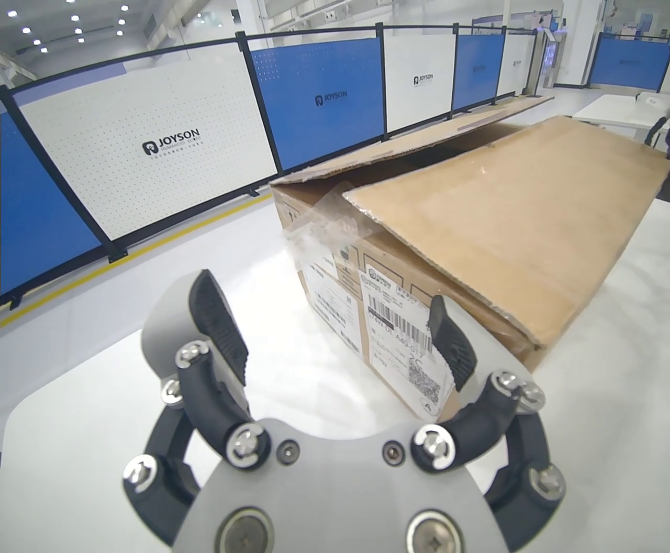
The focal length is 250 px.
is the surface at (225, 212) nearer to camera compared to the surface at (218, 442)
No

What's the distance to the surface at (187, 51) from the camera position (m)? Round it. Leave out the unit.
1.6

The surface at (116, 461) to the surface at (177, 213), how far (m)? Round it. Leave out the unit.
2.3

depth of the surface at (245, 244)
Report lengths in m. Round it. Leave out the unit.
1.7

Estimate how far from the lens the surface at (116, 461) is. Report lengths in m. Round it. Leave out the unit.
0.2

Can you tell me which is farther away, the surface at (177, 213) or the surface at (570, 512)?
surface at (177, 213)

